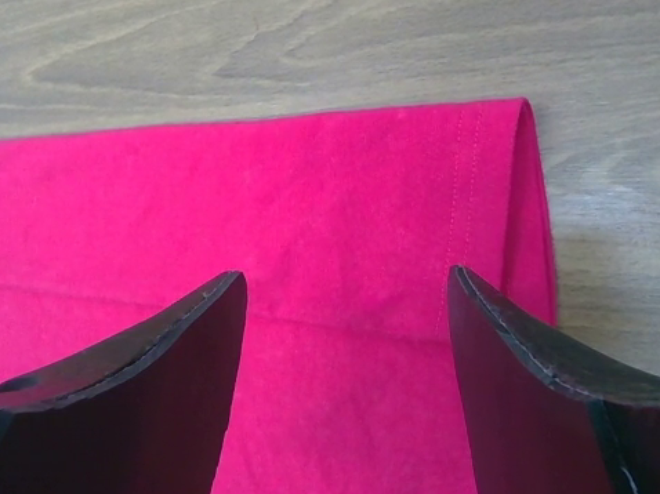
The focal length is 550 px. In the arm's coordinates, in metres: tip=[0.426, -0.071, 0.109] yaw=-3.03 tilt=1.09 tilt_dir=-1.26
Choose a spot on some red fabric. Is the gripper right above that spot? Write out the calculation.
Red fabric: at (60, 240)
Where the gripper would land: (418, 289)
Gap right in the picture ≈ -0.197 m
Gap up in the picture ≈ 0.030 m
Picture right, in the arm's axes = (cos(yaw), sin(yaw)) = (cos(-3.03), sin(-3.03)) = (-0.994, -0.111)
Picture up, in the arm's axes = (-sin(yaw), cos(yaw)) = (0.111, -0.994)
Move = gap right × picture right + gap up × picture up = -0.197 × (-0.994, -0.111) + 0.030 × (0.111, -0.994) = (0.199, -0.008) m
New position = tip + move = (0.426, -0.071) + (0.199, -0.008) = (0.625, -0.079) m
Length of the move = √(0.199² + (-0.008)²) = 0.199 m
Lined up (within 0.02 m)? 0.199 ≥ 0.02, so no
